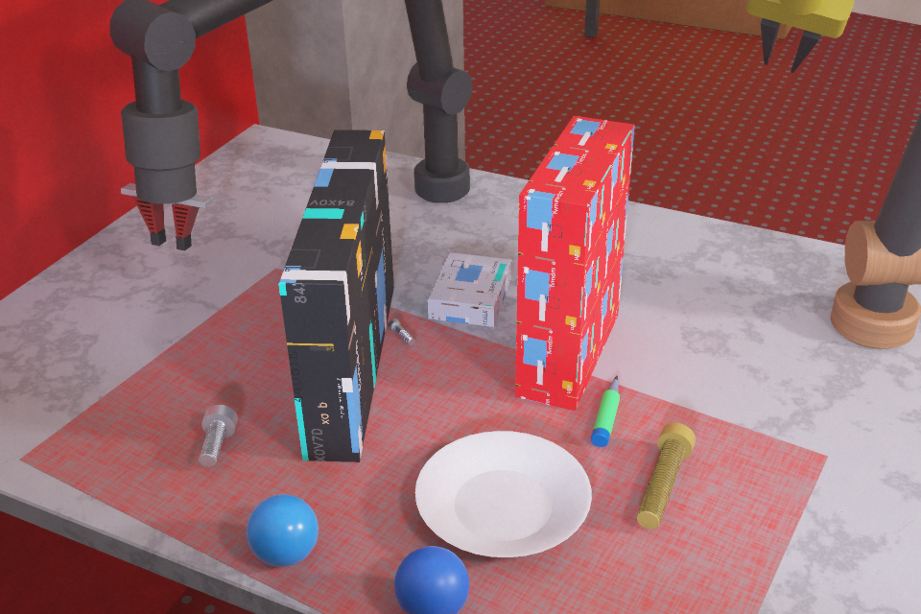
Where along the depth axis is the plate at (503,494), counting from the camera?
35.8 inches
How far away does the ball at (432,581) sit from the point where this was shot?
30.4 inches
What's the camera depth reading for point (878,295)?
41.6 inches
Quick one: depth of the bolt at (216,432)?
37.5 inches
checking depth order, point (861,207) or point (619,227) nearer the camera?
point (619,227)
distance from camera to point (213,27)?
39.5 inches
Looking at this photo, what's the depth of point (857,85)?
126.7 inches
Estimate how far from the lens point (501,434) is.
37.3 inches
